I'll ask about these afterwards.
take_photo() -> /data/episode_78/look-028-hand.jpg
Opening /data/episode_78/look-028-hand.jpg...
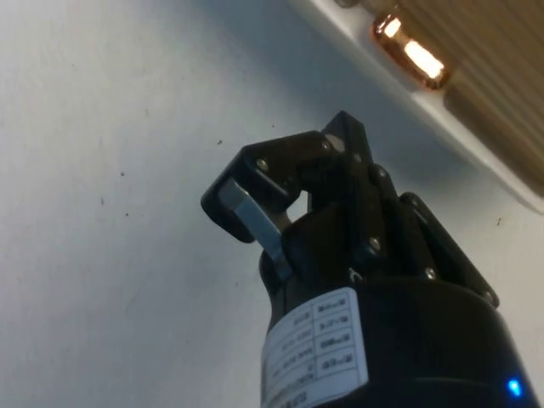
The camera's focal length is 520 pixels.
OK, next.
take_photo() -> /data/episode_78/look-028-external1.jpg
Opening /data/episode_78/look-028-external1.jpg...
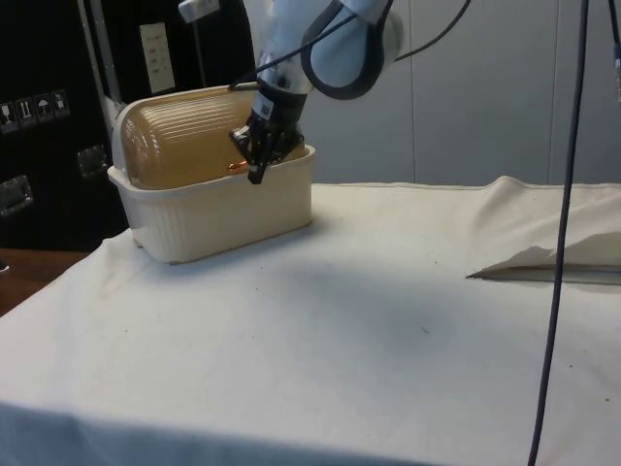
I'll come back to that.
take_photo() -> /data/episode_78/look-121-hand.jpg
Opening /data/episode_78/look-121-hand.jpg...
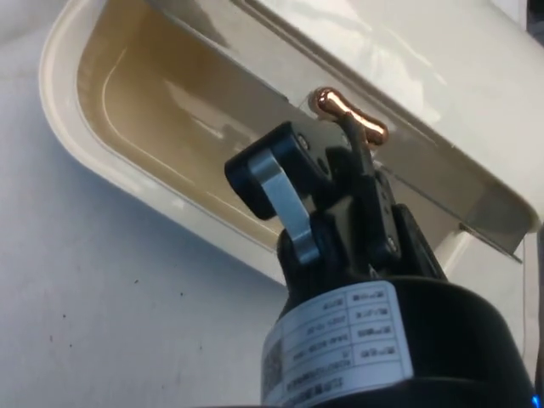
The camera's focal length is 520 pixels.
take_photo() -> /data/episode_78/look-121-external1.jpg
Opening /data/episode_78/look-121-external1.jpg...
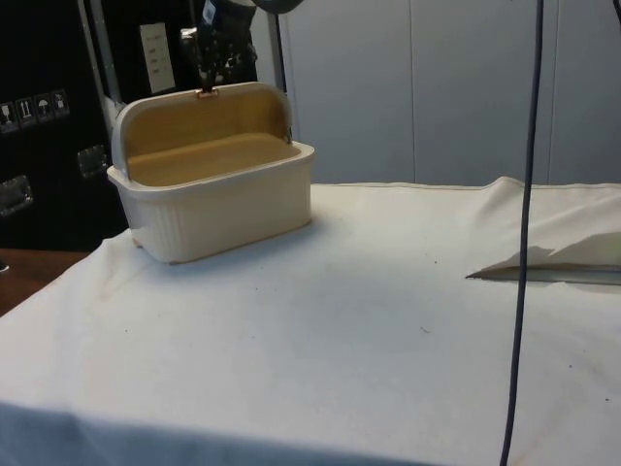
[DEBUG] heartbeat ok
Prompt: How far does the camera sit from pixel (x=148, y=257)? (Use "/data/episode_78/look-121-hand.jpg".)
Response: Maybe 504 mm.

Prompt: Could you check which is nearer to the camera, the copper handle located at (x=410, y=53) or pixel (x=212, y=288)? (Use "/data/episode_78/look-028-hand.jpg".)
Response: The closer one is the copper handle located at (x=410, y=53).

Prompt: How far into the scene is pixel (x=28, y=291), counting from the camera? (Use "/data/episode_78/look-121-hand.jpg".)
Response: Pixel (x=28, y=291) sits about 487 mm away.

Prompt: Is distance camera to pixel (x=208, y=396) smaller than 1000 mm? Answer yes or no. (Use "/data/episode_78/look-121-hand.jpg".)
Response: Yes.

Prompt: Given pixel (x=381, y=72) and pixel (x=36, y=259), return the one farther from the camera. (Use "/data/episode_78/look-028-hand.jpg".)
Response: Pixel (x=36, y=259) is the farther one.

